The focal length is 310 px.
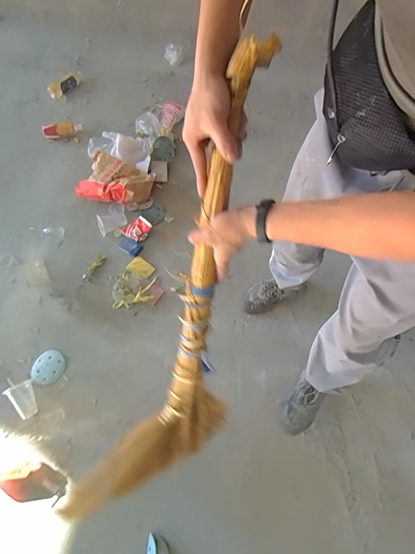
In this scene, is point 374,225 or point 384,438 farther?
point 384,438

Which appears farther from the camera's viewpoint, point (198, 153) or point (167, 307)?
point (167, 307)

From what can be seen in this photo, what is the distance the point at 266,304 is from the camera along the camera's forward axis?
43.64 inches

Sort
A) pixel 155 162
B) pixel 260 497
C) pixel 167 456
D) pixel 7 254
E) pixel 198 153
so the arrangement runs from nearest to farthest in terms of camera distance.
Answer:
1. pixel 198 153
2. pixel 167 456
3. pixel 260 497
4. pixel 7 254
5. pixel 155 162

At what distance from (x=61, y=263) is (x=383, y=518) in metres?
1.37

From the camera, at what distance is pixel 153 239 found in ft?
4.25

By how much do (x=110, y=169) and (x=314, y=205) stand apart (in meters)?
1.14

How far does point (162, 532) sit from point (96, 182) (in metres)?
1.25

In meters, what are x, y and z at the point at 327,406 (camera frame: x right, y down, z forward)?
(0.376, 0.405, 0.971)

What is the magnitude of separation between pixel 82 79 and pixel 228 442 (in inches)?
77.49

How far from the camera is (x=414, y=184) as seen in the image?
476mm

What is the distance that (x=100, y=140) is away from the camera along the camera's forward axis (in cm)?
149.5

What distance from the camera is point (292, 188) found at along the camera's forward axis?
649 mm

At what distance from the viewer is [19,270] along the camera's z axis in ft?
3.96

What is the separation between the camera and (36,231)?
129.2cm

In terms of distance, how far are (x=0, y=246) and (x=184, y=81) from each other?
123.1 cm

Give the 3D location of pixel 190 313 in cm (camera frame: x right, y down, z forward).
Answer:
(-3.1, 6.7, 57.2)

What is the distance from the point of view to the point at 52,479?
945 mm

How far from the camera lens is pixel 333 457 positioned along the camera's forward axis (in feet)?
3.13

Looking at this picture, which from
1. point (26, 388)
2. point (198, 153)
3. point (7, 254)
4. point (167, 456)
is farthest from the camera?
point (7, 254)

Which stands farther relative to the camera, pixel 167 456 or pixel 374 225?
pixel 167 456

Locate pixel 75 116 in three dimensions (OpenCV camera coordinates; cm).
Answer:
(-68.0, -82.7, 160.3)

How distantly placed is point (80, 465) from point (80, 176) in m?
1.21
